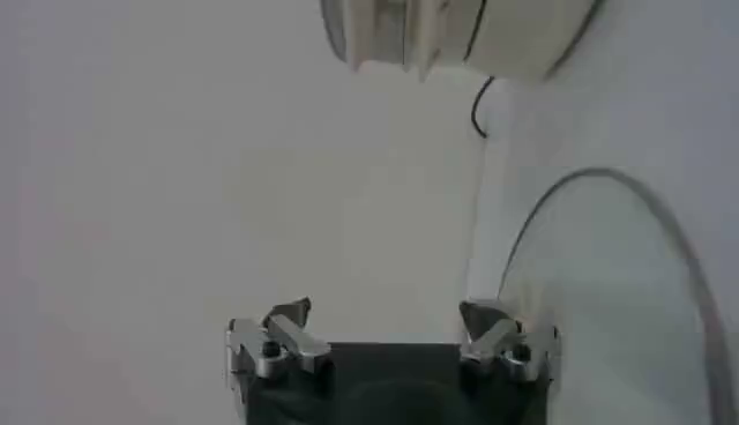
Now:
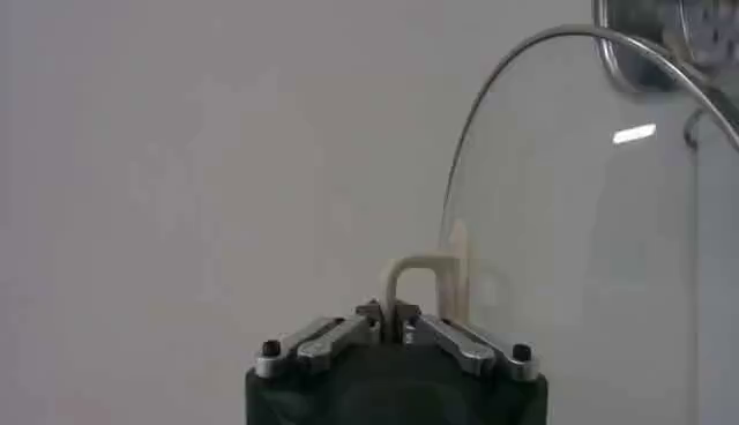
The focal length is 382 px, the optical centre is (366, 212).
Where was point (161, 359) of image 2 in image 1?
[31, 255]
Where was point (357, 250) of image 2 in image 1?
[211, 180]
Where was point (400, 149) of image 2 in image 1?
[257, 104]
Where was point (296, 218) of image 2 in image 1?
[164, 151]
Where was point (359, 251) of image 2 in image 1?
[213, 181]
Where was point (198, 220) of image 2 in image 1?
[81, 145]
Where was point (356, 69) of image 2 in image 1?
[231, 40]
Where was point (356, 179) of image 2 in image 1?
[218, 125]
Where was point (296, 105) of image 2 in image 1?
[178, 63]
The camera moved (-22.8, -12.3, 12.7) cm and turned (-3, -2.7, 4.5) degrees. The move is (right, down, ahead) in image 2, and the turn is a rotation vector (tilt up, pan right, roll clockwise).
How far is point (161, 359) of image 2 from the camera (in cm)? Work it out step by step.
Match in image 1: (31, 255)
Lens distortion: small
Corrected for the turn = (31, 255) rotated by (3, 2.7, -4.5) degrees = (67, 258)
Disparity in y = 258 - 359 = -101 px
Pixels from centre = 258 - 212 = 46 px
Depth = (focal length * move down - pixels from centre * move ahead) / disparity = (382 * (-12.3) - 46 * 12.7) / (-101) = (-4698.6 - 584.2) / (-101) = -5282.8 / (-101) = 52.3 cm
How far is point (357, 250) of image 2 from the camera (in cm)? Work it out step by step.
Match in image 1: (211, 180)
Lens distortion: small
Corrected for the turn = (211, 180) rotated by (3, 2.7, -4.5) degrees = (228, 172)
Disparity in x = 228 - 357 = -129 px
Pixels from centre = 228 - 366 = -138 px
Depth = (focal length * move right - pixels from centre * move ahead) / disparity = (382 * (-22.8) - (-138) * 12.7) / (-129) = (-8709.6 - (-1752.6)) / (-129) = -6957 / (-129) = 53.9 cm
